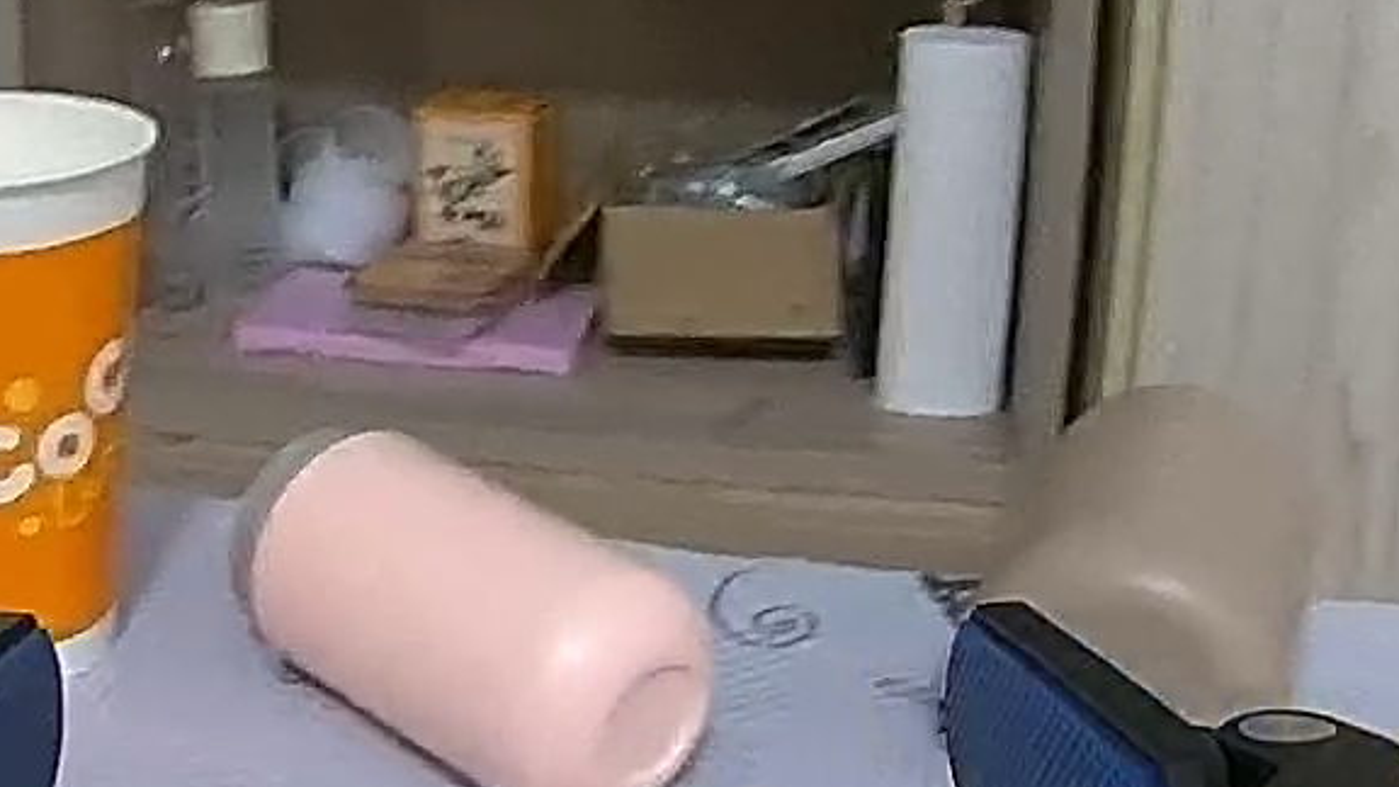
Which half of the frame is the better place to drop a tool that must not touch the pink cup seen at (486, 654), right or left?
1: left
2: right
2
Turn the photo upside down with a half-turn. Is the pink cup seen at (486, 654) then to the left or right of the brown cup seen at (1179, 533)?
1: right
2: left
1
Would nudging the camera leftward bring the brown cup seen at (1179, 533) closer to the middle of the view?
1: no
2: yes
1
